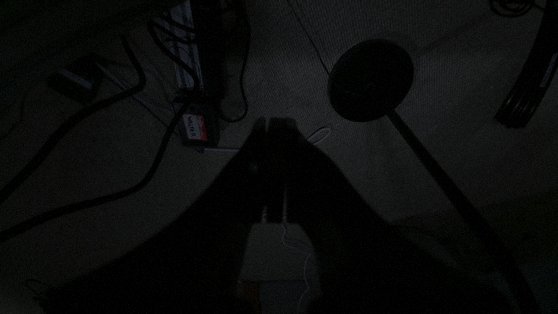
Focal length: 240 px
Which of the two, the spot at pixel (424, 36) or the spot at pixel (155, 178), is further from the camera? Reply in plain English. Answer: It's the spot at pixel (155, 178).
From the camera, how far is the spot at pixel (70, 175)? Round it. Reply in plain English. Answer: Looks like 79 cm.
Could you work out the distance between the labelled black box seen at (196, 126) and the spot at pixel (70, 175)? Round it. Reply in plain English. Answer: ~55 cm
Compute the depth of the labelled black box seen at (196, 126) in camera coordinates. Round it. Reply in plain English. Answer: It's 59 cm away.
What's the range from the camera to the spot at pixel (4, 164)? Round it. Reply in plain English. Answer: I'd estimate 74 cm.
